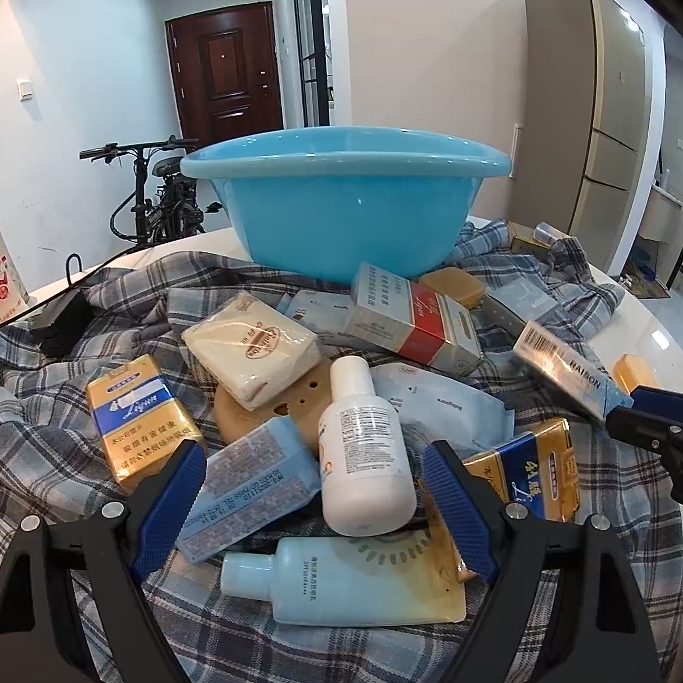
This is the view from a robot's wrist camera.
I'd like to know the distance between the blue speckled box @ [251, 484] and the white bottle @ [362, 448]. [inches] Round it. Around 2 inches.
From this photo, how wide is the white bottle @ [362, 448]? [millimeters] Around 37 millimeters.
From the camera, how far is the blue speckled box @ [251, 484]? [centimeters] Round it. Around 13 centimeters.
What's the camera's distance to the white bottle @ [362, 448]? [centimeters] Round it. Around 12 centimeters.
